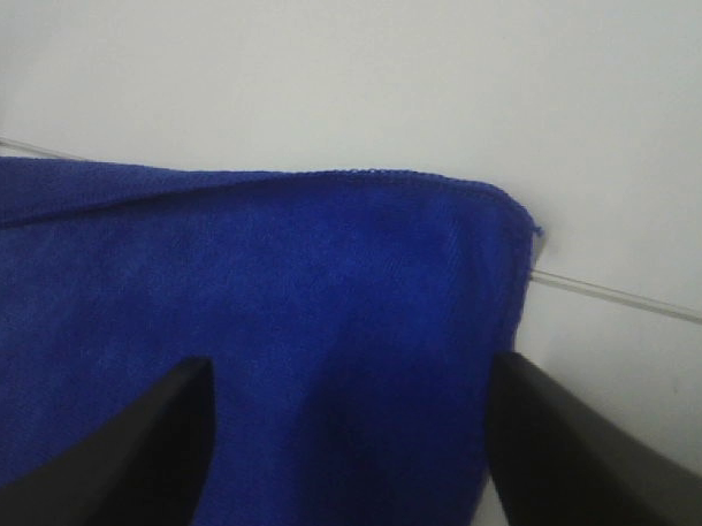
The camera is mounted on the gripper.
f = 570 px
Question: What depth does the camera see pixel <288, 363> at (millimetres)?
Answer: About 171 mm.

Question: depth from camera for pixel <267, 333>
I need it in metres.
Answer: About 0.177 m.

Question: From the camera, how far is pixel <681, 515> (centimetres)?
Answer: About 6.6 cm.

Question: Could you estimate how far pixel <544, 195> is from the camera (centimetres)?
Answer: About 17.8 cm.

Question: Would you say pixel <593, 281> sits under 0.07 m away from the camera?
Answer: Nope.

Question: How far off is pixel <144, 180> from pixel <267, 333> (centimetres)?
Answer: About 8.0 cm.

